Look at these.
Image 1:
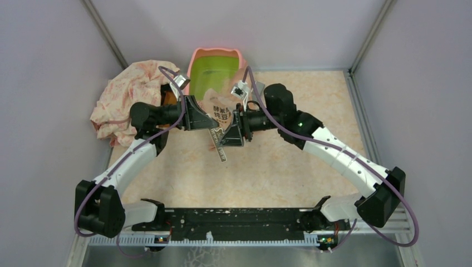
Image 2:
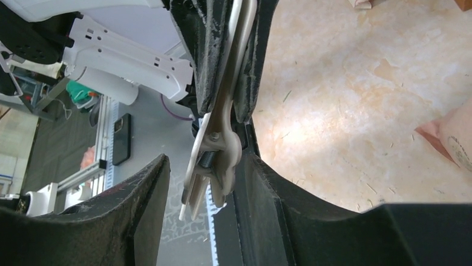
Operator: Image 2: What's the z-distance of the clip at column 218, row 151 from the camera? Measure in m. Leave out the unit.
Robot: 0.123
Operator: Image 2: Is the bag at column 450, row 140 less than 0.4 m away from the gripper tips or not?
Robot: Yes
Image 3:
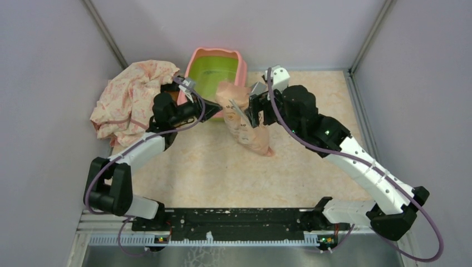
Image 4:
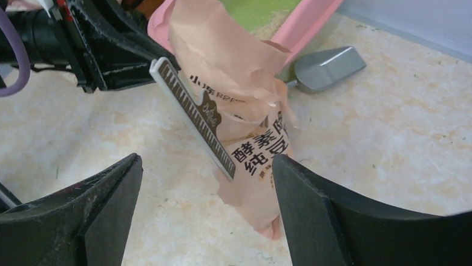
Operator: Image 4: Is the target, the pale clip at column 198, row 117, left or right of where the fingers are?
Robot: left
